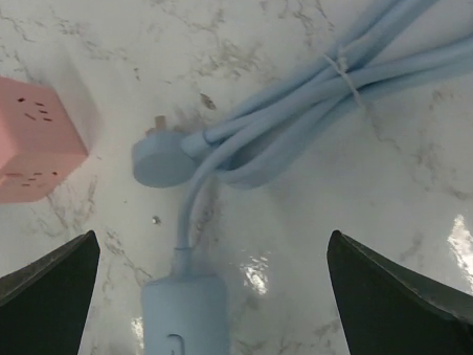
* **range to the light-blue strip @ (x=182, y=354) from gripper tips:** 4.1 in
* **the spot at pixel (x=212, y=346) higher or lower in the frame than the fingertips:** lower
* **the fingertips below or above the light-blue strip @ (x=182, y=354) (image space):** above
